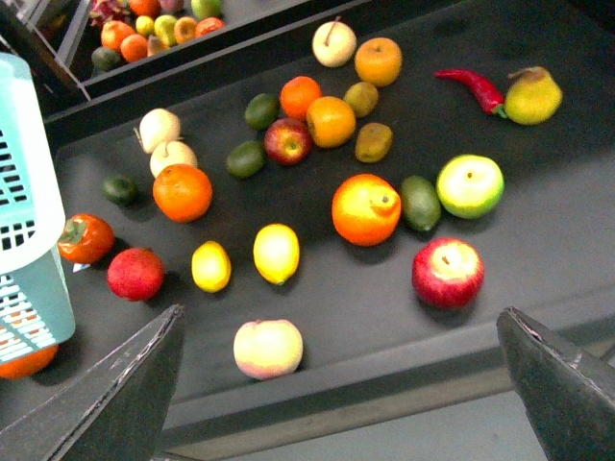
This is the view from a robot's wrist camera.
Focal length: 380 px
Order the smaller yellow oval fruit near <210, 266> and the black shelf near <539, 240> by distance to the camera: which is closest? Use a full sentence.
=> Weighing the smaller yellow oval fruit near <210, 266> against the black shelf near <539, 240> for camera distance, the nearer is the black shelf.
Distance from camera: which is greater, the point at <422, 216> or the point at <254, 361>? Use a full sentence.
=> Of the point at <422, 216> and the point at <254, 361>, the more remote from the camera is the point at <422, 216>.
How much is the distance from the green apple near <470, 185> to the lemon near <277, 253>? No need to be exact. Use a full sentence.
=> Between the green apple near <470, 185> and the lemon near <277, 253>, the distance is 27 cm.
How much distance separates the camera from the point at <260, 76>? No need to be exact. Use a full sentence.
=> As far as I can tell, the point at <260, 76> is 86 cm from the camera.
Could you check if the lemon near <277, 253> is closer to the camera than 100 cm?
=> yes
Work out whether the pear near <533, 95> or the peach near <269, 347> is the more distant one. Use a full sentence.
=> Of the pear near <533, 95> and the peach near <269, 347>, the one sitting further away is the pear.
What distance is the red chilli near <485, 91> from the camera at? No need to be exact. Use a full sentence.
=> Looking through the camera, the red chilli near <485, 91> is about 62 cm away.
